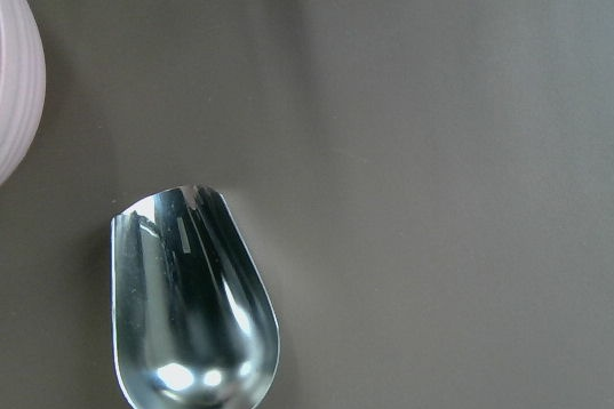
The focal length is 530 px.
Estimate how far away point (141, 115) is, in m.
0.335
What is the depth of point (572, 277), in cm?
34.8
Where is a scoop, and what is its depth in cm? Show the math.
Location: (194, 322)
Edges: (113, 348), (278, 348)
Span in pixels = 278 - 113 = 165 px
Physical span ≈ 9.7 cm
Depth = focal length × physical span / span in pixels = 530 × 9.7 / 165 = 31.2 cm
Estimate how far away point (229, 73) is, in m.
0.334
